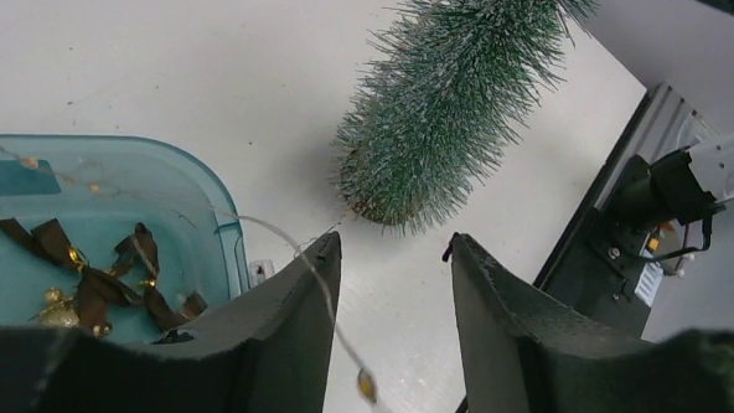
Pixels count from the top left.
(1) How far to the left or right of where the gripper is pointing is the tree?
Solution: Right by 4.6 cm
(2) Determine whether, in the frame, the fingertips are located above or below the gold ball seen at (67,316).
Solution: Above
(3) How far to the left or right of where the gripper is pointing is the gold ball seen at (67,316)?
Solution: Left by 23.0 cm
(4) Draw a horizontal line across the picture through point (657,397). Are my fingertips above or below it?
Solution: Above
